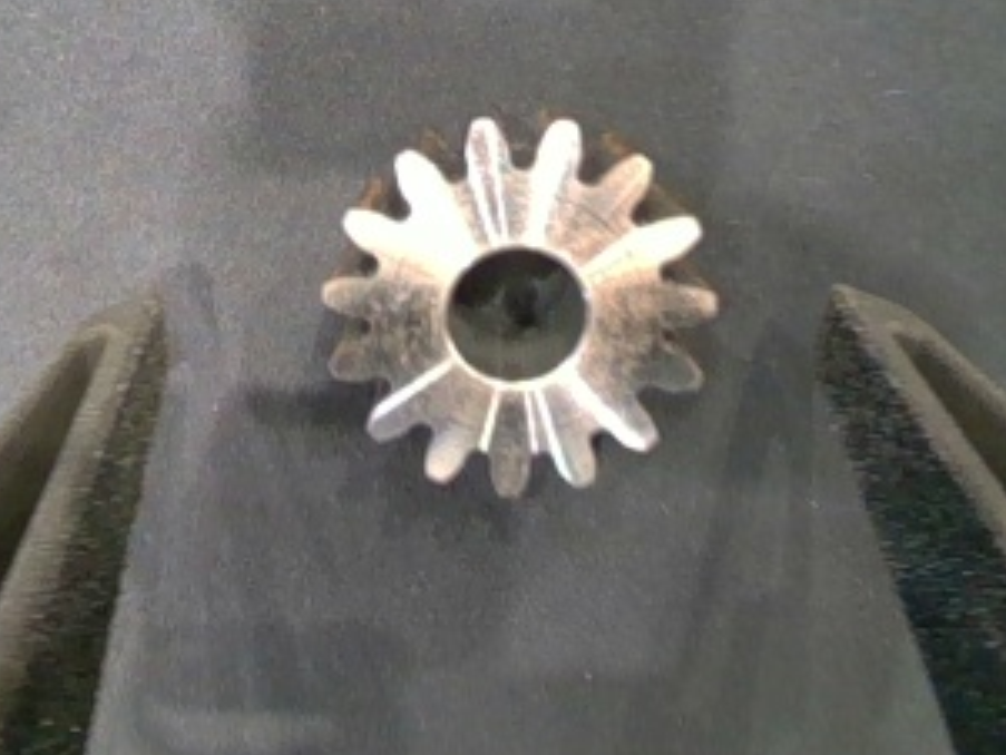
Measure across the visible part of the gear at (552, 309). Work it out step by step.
Physical size ≈ 4.0 cm
Endpoints: (332, 309), (713, 309)
Size in pixels = 713 - 332 = 381 px
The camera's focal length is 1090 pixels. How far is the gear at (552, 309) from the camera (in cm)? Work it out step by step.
Distance = focal length * physical size / size in pixels = 1090 * 4.0 / 381 = 11.4 cm
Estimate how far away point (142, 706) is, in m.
0.169
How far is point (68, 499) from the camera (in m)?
0.088
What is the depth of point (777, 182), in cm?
13.8
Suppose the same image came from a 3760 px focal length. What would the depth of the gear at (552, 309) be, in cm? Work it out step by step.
Distance = focal length * physical size / size in pixels = 3760 * 4.0 / 381 = 39.5 cm
